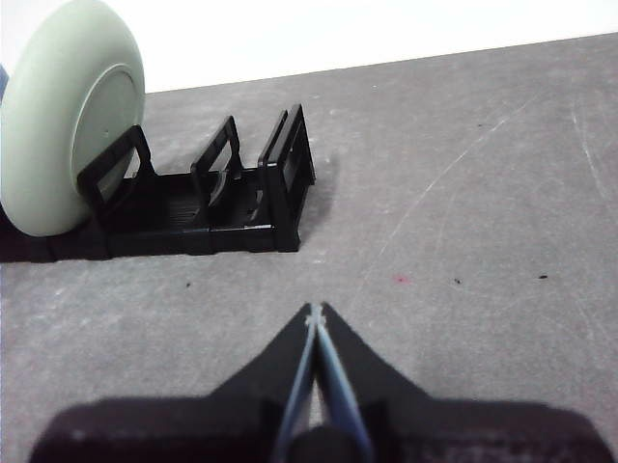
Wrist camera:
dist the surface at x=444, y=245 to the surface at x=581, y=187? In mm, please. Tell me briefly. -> It's about 132 mm.
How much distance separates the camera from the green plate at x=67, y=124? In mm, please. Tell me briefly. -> 302 mm from the camera.
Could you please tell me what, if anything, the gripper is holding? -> Nothing at all
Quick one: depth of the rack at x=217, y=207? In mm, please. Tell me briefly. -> It's 386 mm away.
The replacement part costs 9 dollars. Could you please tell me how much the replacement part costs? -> The replacement part costs 9 dollars.
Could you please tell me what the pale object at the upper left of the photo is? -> It is a pale green plate standing on its edge.
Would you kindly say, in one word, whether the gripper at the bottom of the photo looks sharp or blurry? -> Blurry
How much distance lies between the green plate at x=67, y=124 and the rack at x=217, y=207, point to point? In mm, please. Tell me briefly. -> About 130 mm.
